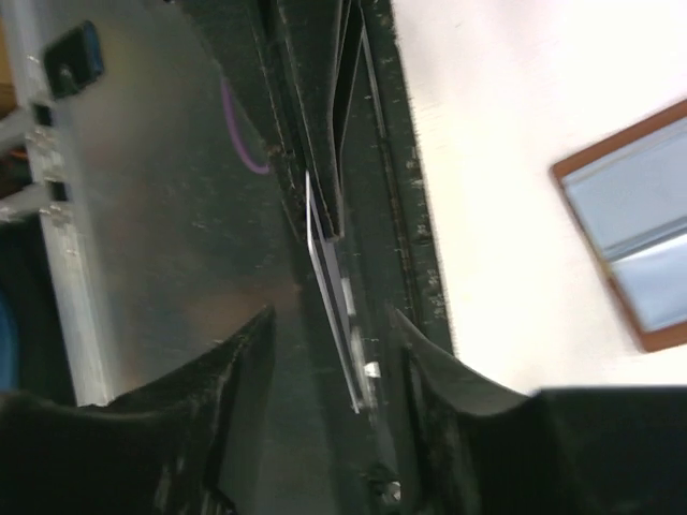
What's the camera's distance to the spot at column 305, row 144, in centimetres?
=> Its depth is about 11.2 cm.
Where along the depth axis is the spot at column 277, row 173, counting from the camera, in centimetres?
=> The spot at column 277, row 173 sits about 11.6 cm away.
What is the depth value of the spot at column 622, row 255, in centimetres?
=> The depth is 31.0 cm.
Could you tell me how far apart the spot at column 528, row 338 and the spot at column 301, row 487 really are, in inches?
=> 12.5 in
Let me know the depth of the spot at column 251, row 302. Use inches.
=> 19.4 in from the camera.
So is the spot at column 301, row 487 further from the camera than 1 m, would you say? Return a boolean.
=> False
